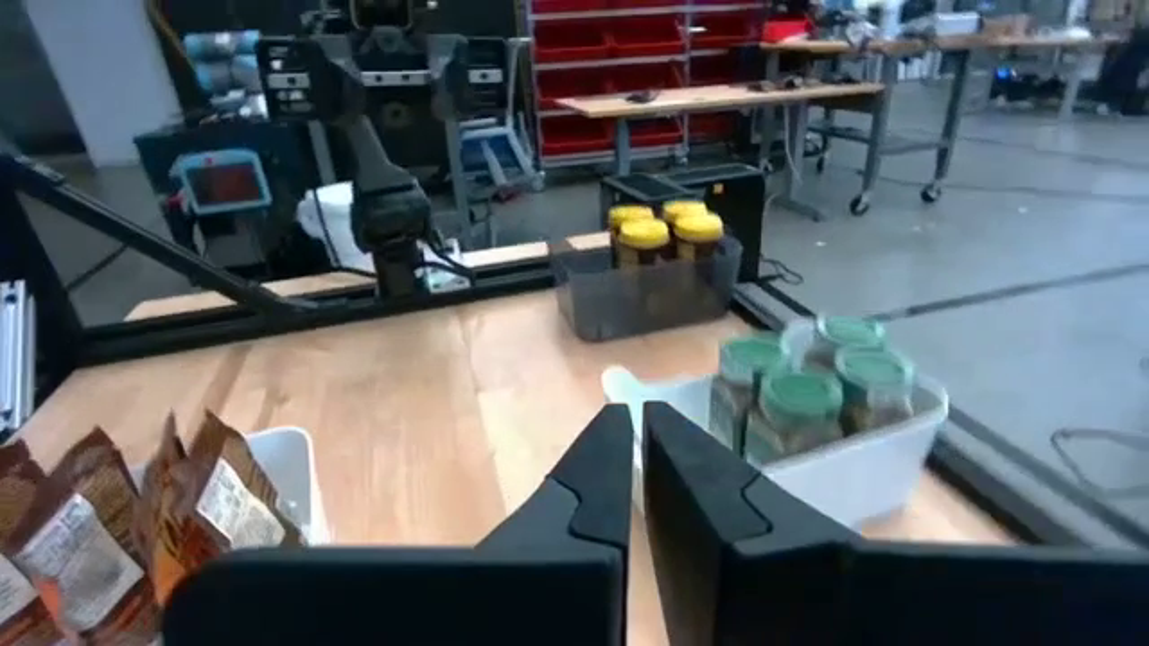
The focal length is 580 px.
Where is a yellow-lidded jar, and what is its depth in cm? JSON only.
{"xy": [643, 234], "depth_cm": 58.9}
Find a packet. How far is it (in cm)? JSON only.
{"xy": [18, 467], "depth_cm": 29.9}
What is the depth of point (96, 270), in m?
3.078
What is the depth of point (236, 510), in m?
0.295
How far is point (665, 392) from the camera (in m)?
0.440
